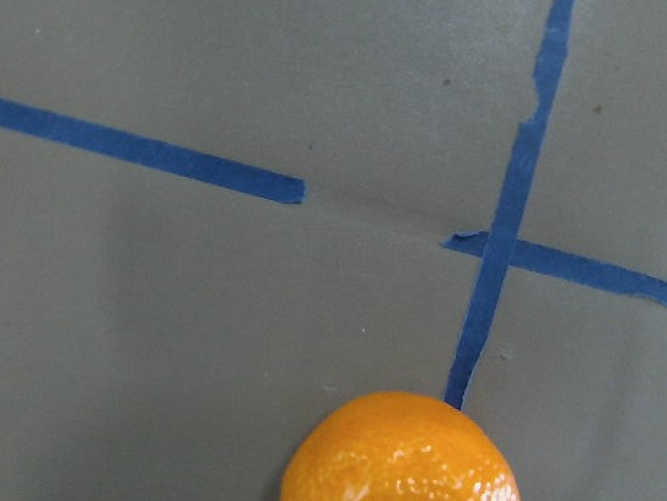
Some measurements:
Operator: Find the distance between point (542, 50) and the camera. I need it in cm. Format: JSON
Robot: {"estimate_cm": 19.9}
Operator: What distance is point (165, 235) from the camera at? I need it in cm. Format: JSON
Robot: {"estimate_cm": 20.3}
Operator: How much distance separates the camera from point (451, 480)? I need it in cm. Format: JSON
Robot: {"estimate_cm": 15.4}
